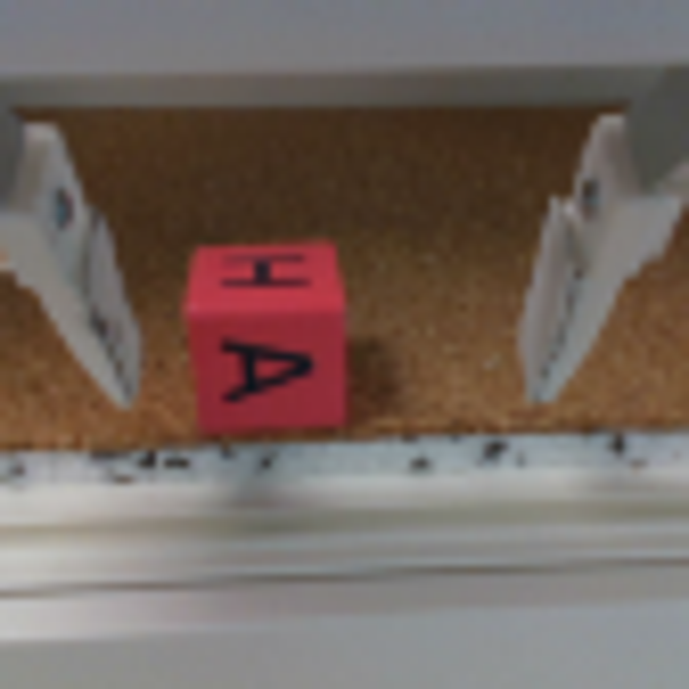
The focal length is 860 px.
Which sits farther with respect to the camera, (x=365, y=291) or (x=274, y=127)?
(x=274, y=127)

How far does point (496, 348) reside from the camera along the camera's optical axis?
0.244 m

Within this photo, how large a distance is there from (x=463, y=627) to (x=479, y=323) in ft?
0.344

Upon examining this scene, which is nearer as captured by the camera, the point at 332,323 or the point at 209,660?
the point at 209,660

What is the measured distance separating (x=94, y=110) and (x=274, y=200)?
172mm

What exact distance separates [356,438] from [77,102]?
0.340 metres

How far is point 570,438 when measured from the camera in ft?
0.704

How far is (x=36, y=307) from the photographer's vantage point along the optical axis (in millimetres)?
265

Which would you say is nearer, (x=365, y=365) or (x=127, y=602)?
(x=127, y=602)

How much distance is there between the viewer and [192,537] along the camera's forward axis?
0.196m

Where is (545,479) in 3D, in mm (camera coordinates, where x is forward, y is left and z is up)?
(215, -48, -33)

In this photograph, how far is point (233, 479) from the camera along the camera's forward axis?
0.697ft

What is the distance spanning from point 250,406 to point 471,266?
0.119 metres

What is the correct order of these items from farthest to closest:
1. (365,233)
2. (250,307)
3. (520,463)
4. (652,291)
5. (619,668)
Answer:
(365,233)
(652,291)
(520,463)
(250,307)
(619,668)

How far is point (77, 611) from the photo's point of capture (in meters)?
0.178

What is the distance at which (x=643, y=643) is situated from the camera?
0.172 metres

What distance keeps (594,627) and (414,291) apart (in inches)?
5.07

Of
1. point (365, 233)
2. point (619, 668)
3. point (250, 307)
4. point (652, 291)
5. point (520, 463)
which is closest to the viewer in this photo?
point (619, 668)

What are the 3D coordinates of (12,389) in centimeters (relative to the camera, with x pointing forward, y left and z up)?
(22.5, 8.8, -1.1)

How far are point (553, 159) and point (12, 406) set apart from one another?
27.2 centimetres

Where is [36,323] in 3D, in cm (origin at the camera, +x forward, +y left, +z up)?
(25.6, 9.3, 0.6)

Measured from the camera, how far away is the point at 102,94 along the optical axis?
0.472 m

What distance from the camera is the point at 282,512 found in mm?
203
